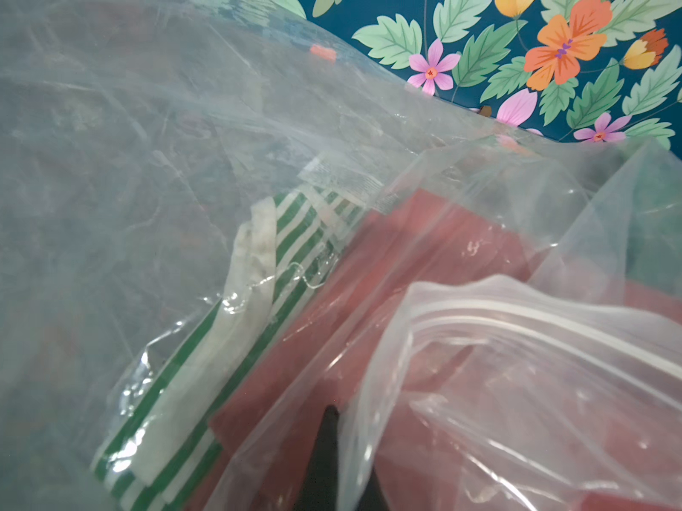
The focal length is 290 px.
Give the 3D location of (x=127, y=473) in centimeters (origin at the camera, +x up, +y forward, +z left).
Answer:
(-9.6, 13.8, 10.0)

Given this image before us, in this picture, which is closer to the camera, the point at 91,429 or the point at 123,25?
the point at 91,429

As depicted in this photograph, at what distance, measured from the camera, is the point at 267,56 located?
30.1 cm

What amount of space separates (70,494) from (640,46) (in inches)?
21.36

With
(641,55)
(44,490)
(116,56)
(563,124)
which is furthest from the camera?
(563,124)

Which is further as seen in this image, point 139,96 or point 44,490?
point 139,96

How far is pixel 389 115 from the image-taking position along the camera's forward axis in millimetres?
303

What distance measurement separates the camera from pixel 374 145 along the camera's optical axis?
0.274m

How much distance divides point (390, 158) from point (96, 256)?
0.233m

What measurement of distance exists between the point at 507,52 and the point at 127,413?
43.5 cm

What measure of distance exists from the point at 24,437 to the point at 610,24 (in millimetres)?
524

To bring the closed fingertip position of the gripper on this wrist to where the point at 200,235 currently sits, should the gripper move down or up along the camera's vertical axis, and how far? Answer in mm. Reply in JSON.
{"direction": "up", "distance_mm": 63}

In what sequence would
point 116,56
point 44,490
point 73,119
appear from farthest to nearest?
point 116,56 → point 73,119 → point 44,490

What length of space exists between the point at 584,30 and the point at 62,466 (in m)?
0.502

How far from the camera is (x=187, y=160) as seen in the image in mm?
217

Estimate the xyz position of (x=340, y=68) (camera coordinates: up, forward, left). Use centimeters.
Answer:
(20.0, 32.6, 0.0)

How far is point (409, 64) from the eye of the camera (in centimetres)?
33.1

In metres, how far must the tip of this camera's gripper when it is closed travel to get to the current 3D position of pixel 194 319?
0.119

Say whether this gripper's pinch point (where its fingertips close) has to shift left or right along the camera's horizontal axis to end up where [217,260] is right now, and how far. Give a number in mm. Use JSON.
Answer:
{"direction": "left", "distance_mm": 84}

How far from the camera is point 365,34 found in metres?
0.316

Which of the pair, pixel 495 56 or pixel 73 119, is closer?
pixel 73 119

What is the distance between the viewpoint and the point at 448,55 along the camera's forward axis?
0.317m

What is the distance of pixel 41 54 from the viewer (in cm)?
23.3

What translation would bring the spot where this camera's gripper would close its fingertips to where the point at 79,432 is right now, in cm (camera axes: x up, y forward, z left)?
(-2.9, 4.5, 12.8)

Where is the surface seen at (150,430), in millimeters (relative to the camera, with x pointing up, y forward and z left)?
(-82, 146, 95)

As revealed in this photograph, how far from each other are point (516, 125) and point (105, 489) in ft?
1.582

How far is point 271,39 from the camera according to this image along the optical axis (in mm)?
319
